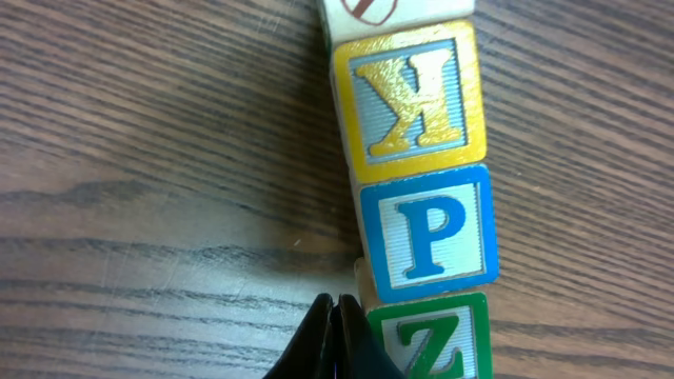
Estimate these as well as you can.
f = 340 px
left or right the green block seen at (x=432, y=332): right
